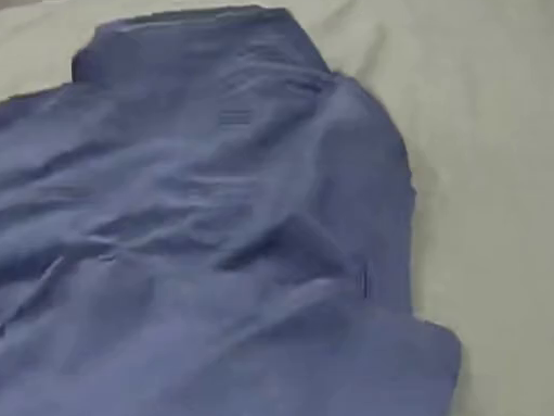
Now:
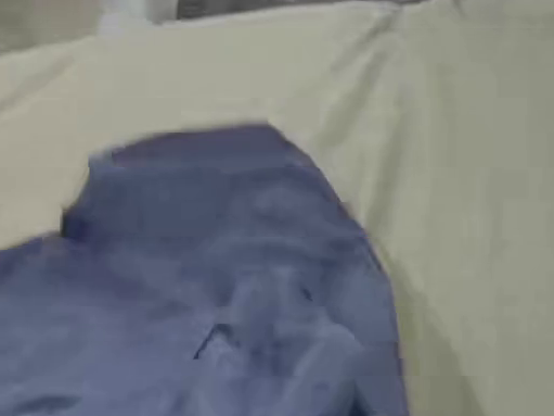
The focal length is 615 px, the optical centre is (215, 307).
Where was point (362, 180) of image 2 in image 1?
[349, 59]
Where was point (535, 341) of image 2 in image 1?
[518, 147]
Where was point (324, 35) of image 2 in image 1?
out of view
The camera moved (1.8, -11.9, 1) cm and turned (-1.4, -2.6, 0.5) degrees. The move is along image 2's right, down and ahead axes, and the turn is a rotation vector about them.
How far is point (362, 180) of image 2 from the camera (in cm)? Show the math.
Match in image 1: (349, 59)
Lens distortion: too large to triangulate
Depth by eye ≈ 44.8 cm
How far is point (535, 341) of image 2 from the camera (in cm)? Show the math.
Match in image 1: (518, 147)
Lens distortion: too large to triangulate
Depth by eye ≈ 29.8 cm
